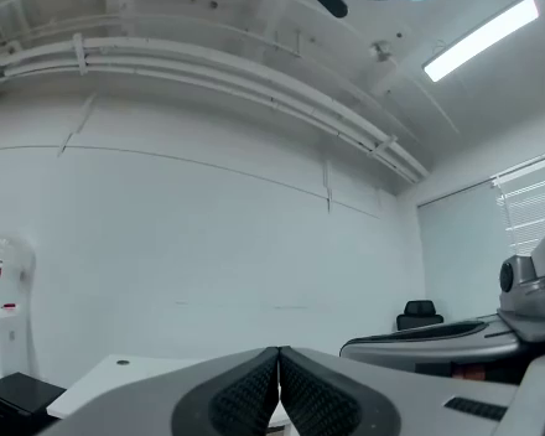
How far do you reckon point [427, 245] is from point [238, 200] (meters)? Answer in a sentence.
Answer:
I'd say 2.19 metres.
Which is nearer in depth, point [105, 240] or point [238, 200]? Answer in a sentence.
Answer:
The nearer one is point [105, 240].
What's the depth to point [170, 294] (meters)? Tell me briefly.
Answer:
1.05 metres, roughly.
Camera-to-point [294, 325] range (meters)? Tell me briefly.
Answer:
Somewhere near 1.27 metres.
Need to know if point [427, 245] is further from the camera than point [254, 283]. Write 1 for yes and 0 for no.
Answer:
1
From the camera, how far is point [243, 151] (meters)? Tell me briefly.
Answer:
About 1.64 metres from the camera.
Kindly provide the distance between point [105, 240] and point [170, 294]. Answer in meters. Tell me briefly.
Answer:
About 0.57 metres, straight-line.
